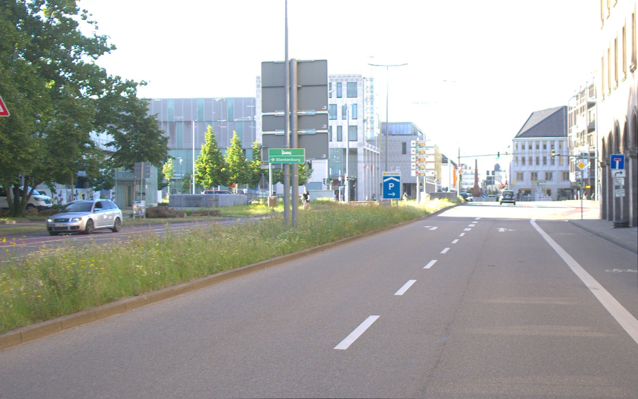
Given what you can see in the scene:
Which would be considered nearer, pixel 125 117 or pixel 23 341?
pixel 23 341

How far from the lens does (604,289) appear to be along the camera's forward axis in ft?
59.9

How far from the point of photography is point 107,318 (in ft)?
42.1

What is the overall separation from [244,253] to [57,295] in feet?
27.7

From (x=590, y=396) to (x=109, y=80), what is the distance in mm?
60682

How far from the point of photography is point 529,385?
911cm

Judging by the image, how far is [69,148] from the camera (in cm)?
5894

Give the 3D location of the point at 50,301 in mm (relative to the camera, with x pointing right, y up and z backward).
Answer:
(-2830, -1111, -12069)

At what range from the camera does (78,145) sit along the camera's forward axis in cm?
5886

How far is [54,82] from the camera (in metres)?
61.9

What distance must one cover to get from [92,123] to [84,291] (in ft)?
154

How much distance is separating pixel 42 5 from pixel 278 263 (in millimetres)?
49870

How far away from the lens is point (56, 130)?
59.7m

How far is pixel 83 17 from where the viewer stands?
68099 millimetres

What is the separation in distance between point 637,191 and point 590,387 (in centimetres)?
3792

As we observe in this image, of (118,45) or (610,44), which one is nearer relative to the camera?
(610,44)

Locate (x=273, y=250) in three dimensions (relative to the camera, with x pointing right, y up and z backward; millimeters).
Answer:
(-894, -1126, -23359)

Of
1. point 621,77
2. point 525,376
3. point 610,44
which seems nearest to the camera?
point 525,376

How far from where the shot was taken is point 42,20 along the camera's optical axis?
218 ft

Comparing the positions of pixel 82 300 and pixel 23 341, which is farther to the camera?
pixel 82 300

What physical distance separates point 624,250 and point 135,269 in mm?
18156

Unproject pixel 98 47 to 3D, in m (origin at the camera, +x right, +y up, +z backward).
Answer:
(-13.33, 8.98, -69.53)

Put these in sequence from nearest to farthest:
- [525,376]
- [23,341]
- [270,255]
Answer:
[525,376]
[23,341]
[270,255]
